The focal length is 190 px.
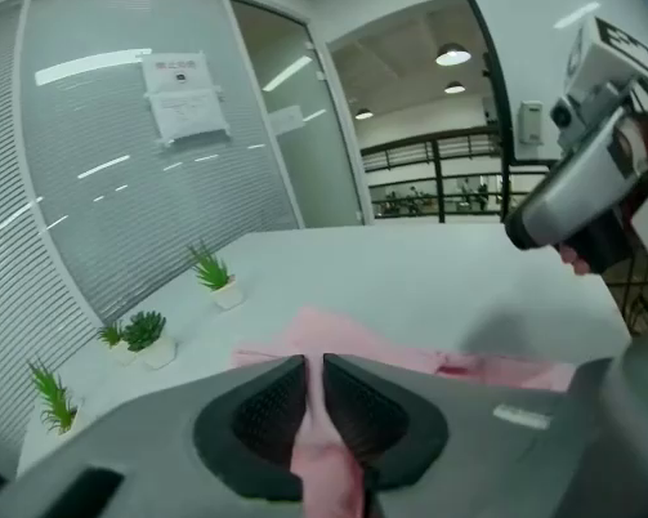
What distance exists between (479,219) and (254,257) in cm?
216.7

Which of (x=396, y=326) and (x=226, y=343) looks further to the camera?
(x=226, y=343)

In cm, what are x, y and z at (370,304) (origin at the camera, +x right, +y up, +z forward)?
(5.9, -5.8, 24.1)

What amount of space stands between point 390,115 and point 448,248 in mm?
5208

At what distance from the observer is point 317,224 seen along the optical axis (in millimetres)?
1680

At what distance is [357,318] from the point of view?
0.739 feet

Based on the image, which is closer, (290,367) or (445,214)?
(290,367)

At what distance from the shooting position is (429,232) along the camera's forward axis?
35.9 cm

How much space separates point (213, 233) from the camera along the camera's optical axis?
2.559 ft

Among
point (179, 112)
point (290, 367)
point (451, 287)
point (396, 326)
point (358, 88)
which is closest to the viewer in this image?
point (290, 367)

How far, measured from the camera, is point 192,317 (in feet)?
1.065

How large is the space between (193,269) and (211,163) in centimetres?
50.0

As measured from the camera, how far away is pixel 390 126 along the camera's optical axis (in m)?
4.051

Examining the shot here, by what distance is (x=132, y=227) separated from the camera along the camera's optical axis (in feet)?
1.689

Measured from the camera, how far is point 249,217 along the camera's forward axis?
36.44 inches

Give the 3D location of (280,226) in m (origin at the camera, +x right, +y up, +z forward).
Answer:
(-0.251, 0.191, 1.093)

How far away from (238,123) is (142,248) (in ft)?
2.470

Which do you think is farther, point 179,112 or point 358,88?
point 358,88

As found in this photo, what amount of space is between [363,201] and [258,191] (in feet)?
4.038

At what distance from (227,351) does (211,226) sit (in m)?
0.712

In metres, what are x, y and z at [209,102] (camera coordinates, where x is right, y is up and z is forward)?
(-0.518, 0.737, 0.670)

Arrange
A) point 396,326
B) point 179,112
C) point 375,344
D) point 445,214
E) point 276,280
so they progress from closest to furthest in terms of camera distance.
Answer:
point 375,344 < point 396,326 < point 276,280 < point 179,112 < point 445,214

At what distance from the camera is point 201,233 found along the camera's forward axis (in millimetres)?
738
